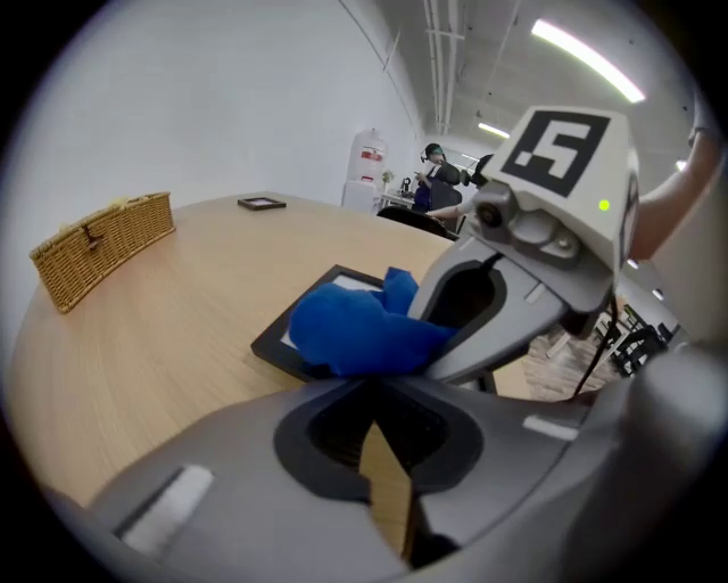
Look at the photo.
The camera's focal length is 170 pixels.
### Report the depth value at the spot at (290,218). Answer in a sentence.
Along the camera's viewing axis, the spot at (290,218) is 42.5 cm out.

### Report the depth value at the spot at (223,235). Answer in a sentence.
Along the camera's viewing axis, the spot at (223,235) is 27.8 cm out.

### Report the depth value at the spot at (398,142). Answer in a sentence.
Along the camera's viewing axis, the spot at (398,142) is 220.8 cm out.

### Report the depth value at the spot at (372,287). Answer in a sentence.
Along the camera's viewing axis, the spot at (372,287) is 21.3 cm out.

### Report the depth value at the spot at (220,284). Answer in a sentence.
Along the camera's viewing axis, the spot at (220,284) is 17.2 cm out.

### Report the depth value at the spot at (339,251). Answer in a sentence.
Along the camera's viewing axis, the spot at (339,251) is 30.5 cm out.

